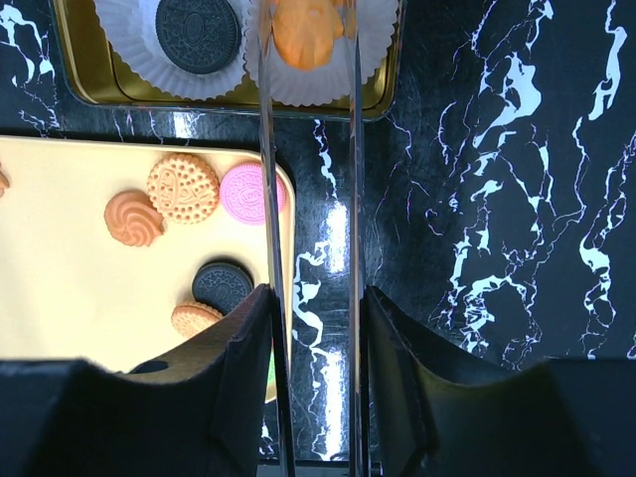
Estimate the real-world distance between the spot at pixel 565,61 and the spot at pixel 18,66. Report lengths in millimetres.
~342 mm
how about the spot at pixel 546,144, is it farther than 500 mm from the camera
No
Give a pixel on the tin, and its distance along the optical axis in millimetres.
229,107, 242 mm
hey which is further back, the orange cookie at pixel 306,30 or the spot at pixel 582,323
The spot at pixel 582,323
